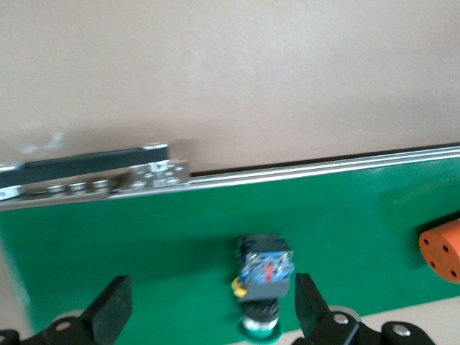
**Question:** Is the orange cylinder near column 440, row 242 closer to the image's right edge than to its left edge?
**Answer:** yes

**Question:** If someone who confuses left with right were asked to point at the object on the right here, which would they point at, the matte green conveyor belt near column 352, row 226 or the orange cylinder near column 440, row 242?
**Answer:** the matte green conveyor belt

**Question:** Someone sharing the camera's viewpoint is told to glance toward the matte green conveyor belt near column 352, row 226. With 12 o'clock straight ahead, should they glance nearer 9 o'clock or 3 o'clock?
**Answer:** 3 o'clock

